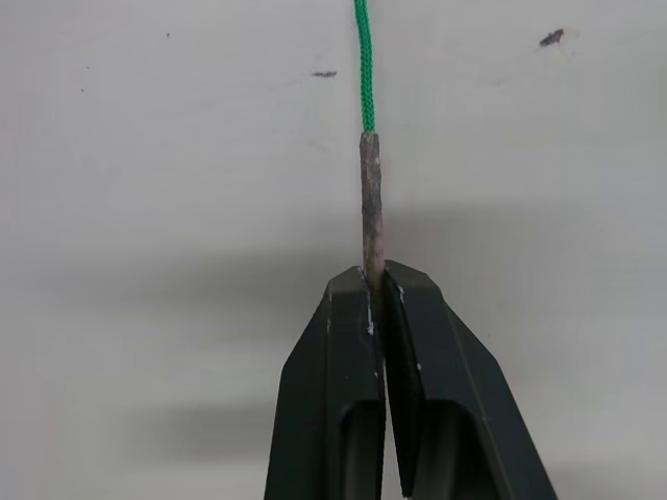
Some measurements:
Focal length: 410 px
Q1. What's the z-distance of the spot at (x=251, y=122) from the camera in centimeters? No need to be exact. Return JSON.
A1. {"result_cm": 10}

Q2. Tell me the distance between the camera and the spot at (x=331, y=77). Use centimeters. No need to be exact. Return JSON.
A2. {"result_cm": 10}

Q3. What's the as-the-crow-flies distance from the spot at (x=477, y=71) to the spot at (x=398, y=265) in centimeters? No need to be exact. Return JSON.
A3. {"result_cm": 6}

